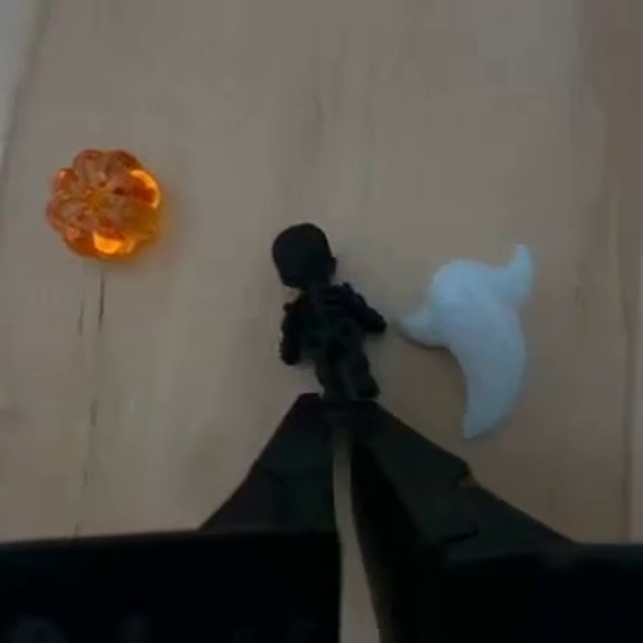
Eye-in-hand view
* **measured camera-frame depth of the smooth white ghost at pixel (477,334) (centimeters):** 10.9
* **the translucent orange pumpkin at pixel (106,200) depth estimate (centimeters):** 11.8
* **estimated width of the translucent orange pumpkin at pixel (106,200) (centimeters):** 2.3
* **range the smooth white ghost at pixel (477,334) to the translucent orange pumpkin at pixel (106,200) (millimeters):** 78
